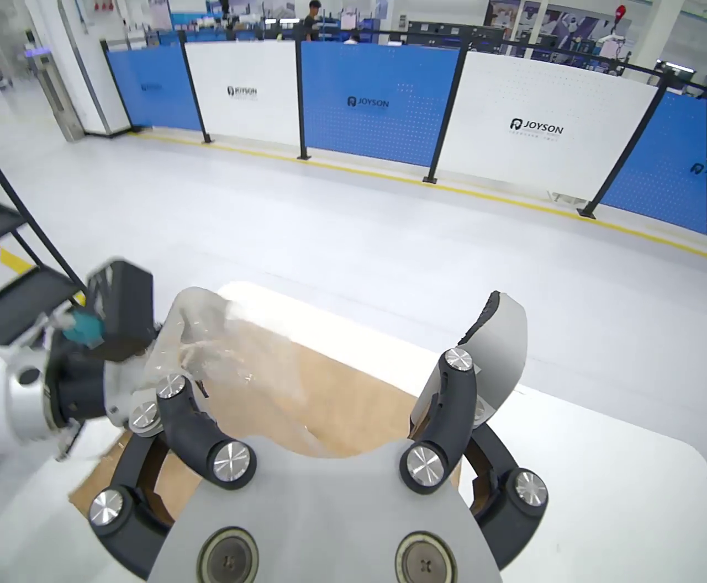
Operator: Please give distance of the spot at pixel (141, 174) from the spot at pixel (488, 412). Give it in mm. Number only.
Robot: 3469
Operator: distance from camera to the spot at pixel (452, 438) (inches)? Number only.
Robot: 2.4
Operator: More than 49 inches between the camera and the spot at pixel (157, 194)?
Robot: yep
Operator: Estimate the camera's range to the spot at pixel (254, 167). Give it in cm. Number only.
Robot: 280.3
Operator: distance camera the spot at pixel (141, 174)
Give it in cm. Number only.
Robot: 262.4
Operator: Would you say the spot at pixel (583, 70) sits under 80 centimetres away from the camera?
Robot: nope
